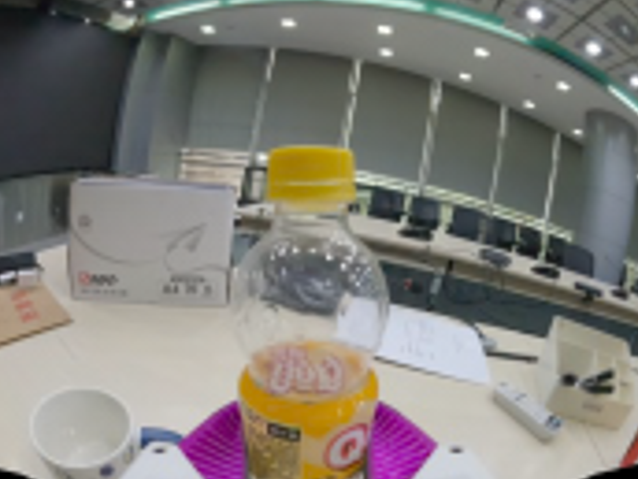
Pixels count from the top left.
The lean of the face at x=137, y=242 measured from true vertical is 1°.
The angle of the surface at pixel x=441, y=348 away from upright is 87°.
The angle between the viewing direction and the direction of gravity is 78°.
